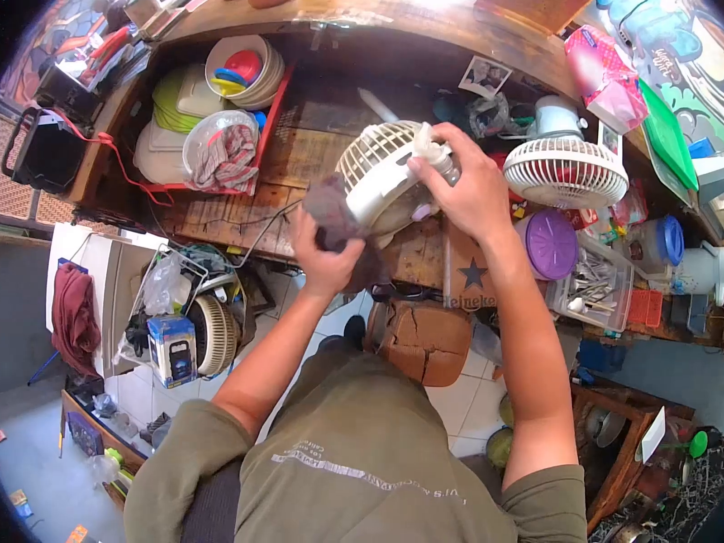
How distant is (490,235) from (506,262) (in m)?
0.036

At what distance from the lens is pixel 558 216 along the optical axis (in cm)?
47.0

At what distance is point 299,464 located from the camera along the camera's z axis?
7.60 inches

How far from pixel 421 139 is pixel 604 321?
0.724 meters

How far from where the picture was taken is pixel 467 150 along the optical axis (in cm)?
27.3

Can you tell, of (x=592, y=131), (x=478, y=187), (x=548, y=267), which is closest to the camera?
(x=478, y=187)

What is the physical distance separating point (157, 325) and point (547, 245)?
932 millimetres

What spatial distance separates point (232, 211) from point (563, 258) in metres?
0.714

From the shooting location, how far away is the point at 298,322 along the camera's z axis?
1.222 feet

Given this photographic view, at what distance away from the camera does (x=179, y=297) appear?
0.664 m

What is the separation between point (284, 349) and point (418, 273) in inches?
12.64

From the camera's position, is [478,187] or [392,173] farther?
[392,173]

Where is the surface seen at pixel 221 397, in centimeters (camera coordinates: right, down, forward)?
(-20.2, 17.6, 33.1)

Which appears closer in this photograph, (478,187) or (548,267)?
(478,187)

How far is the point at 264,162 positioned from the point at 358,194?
34.8 centimetres

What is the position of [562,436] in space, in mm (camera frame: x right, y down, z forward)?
(229, 191, 216)

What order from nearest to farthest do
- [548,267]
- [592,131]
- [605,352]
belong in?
[592,131] → [548,267] → [605,352]

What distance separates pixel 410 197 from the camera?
1.331 ft

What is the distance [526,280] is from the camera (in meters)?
0.271

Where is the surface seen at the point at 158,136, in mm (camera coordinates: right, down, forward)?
(-430, -285, 415)

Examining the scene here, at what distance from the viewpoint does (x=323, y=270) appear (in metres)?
0.356

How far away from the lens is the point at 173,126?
42.3cm

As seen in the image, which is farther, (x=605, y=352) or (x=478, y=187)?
(x=605, y=352)
